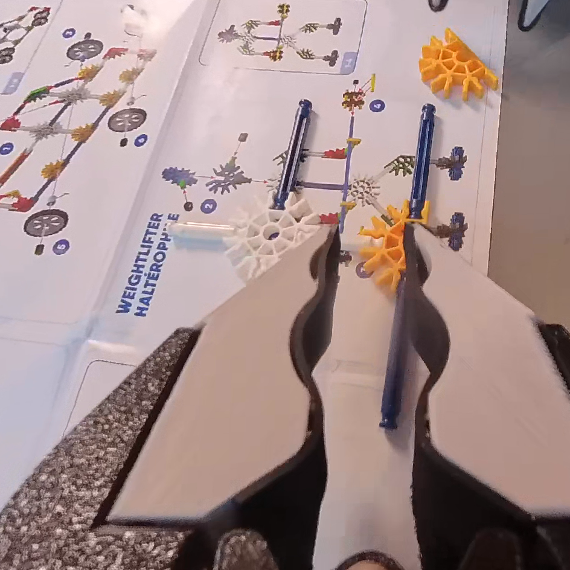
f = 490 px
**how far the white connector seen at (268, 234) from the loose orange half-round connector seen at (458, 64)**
10.8 cm

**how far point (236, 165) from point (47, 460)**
15.3 cm

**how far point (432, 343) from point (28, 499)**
7.3 cm

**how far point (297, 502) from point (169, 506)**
1.8 cm

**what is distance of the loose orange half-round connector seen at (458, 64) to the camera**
19.5 cm

